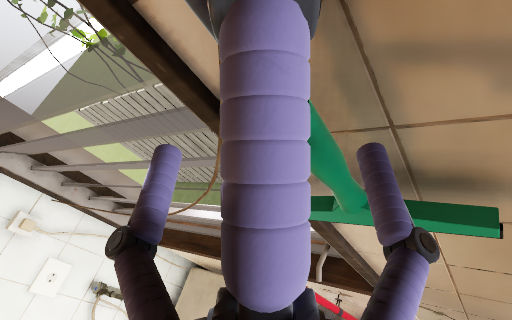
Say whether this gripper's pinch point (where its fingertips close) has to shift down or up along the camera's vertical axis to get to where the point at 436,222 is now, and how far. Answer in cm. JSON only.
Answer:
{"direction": "down", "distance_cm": 6.8}

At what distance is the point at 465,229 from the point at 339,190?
0.090 meters

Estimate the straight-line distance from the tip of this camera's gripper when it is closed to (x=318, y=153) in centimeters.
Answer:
6.7

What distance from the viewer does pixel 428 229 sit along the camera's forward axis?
23.2 cm

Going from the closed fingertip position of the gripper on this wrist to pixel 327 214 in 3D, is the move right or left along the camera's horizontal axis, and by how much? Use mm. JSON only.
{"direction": "right", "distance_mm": 59}

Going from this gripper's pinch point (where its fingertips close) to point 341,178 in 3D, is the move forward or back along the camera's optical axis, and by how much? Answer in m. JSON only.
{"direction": "forward", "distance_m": 0.079}

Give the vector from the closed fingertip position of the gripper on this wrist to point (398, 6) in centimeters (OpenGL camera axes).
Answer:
(6.2, 4.8, -1.2)

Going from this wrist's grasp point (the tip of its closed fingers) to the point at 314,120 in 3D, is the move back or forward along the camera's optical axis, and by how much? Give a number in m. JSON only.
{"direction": "forward", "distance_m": 0.042}

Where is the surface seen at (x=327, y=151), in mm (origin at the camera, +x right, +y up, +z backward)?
(44, 5, -188)

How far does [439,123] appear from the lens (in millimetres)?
198

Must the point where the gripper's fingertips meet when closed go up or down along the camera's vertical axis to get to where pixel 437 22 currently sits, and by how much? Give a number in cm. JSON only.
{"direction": "up", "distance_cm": 4.1}

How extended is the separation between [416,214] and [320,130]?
111mm

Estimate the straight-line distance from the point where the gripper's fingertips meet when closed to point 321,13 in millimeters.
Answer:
66

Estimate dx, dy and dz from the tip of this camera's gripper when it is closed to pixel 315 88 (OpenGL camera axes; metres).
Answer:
(0.035, 0.025, -0.075)

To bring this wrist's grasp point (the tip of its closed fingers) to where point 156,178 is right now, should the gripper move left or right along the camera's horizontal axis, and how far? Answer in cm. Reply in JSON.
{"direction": "left", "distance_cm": 4.9}

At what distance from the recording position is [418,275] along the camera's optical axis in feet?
0.343

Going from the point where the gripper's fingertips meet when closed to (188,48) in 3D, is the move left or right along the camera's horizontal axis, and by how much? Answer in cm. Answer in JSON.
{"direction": "left", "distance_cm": 5.2}

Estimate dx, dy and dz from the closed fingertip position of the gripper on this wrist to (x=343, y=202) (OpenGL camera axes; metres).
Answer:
(0.062, -0.056, -0.103)

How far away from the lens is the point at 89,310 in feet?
3.518

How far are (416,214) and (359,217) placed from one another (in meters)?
0.044
